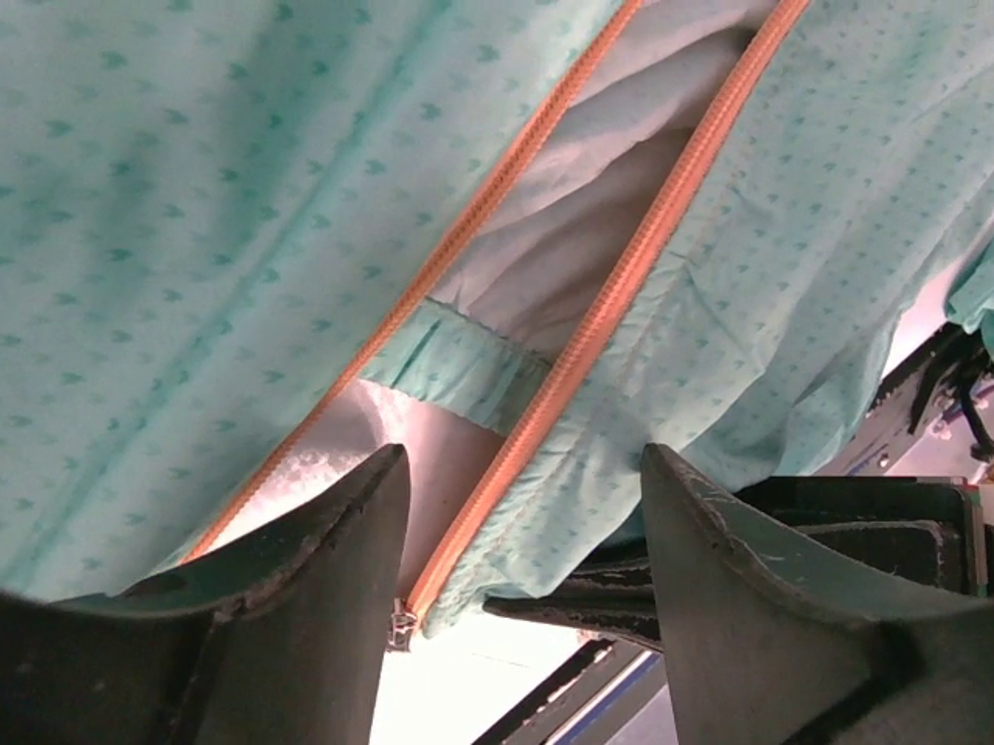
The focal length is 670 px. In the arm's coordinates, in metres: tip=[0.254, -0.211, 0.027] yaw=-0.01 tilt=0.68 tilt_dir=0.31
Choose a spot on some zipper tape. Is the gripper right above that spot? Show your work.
Zipper tape: pixel (617, 295)
Spot straight below the gripper: (504, 435)
Gap right in the picture ≈ 0.027 m
Gap up in the picture ≈ 0.030 m
Picture right, in the arm's axes = (cos(yaw), sin(yaw)) = (cos(-0.01), sin(-0.01)) = (1.000, -0.010)
Picture up, in the arm's axes = (-sin(yaw), cos(yaw)) = (0.010, 1.000)
Move = gap right * picture right + gap up * picture up = 0.027 * (1.000, -0.010) + 0.030 * (0.010, 1.000) = (0.027, 0.030) m
Target = tip + move = (0.254, -0.211) + (0.027, 0.030) = (0.281, -0.181) m
Distance to move = sqrt(0.027^2 + 0.030^2) = 0.040 m
Lined up (within 0.02 m)? 0.040 >= 0.02, so no
